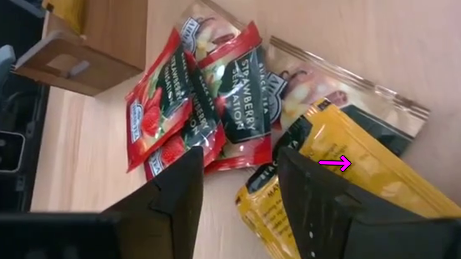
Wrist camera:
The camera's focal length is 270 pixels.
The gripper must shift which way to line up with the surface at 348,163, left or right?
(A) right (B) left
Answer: A
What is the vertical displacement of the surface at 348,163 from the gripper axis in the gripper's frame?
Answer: 0.4 cm up
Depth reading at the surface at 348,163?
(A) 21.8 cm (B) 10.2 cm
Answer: B
